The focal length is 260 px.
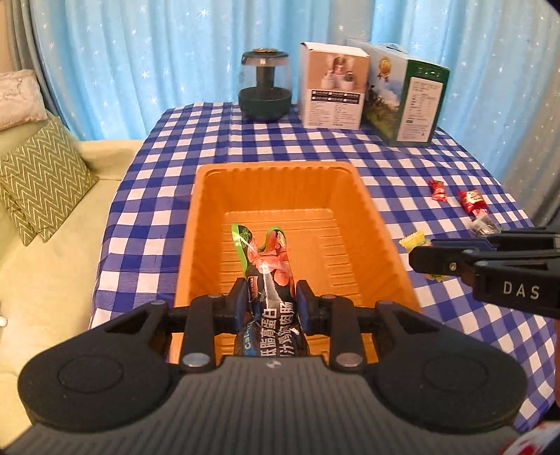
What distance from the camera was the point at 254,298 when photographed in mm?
139

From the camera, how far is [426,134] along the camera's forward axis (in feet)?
1.635

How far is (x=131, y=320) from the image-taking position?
78 millimetres

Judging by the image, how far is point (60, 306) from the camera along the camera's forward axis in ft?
1.819

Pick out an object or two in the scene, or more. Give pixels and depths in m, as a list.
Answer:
- candy (415, 243): 0.173 m
- orange tray (207, 196): 0.310 m
- dark sausage snack pack (270, 277): 0.146 m
- green box (408, 95): 0.425 m
- white box (333, 91): 0.496 m
- dark jar (264, 89): 0.538 m

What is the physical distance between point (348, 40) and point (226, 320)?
2.390 feet

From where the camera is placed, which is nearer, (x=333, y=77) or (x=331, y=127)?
(x=333, y=77)

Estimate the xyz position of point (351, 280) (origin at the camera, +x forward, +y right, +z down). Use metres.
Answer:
(0.293, 0.092, 0.069)

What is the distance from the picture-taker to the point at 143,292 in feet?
0.886

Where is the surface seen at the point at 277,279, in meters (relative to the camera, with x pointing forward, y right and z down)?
(0.145, 0.003, 0.033)

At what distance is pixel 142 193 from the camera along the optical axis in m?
0.385

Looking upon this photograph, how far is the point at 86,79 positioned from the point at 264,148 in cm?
94.4

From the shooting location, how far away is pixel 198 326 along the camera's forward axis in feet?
0.252

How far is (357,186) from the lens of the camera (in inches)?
12.50

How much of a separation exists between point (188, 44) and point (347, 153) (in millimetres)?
659

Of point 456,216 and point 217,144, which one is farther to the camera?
point 217,144

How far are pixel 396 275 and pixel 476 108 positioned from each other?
0.892 metres

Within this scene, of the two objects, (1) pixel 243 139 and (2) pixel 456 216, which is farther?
(1) pixel 243 139
